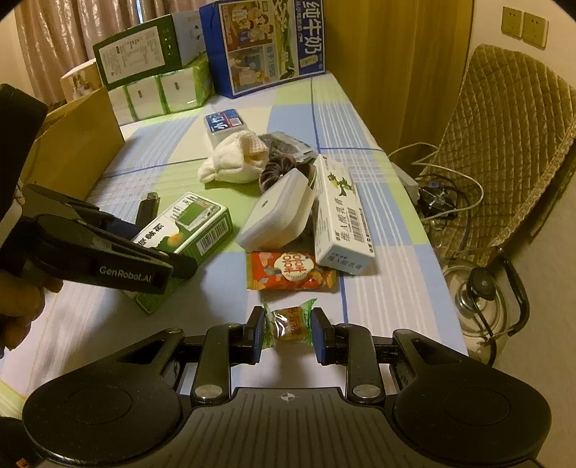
Estimate the distance from the camera to the quilted chair at pixel 504,144. Answer in centimeters. Just the number. Answer: 45
Estimate the distance from the camera to the long white box at pixel 342,216. Answer in centimeters. Just the number. Answer: 21
Estimate the distance from the camera to the small candy at pixel 288,326. Answer in centimeters. Just the number. Answer: 14
Estimate the distance from the camera to the cardboard box at pixel 76,151. Answer in centimeters. Just the number. Answer: 29
Estimate the distance from the camera to pixel 357,215. Answer in centimeters. Just the number. Answer: 22
Estimate the distance from the camera to pixel 108,273. Answer in centimeters. Just the number. Answer: 11
